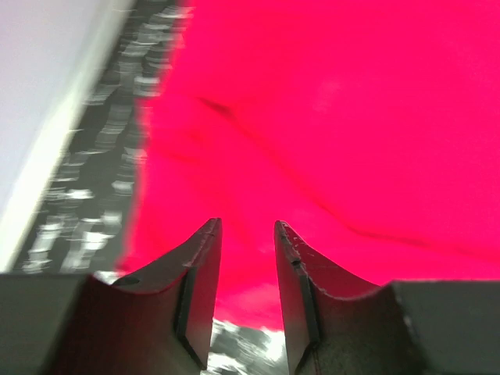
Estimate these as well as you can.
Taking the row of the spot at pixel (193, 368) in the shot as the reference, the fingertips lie above it.
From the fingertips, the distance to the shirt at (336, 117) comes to 0.168 metres.
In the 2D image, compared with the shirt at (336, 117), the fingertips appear lower.
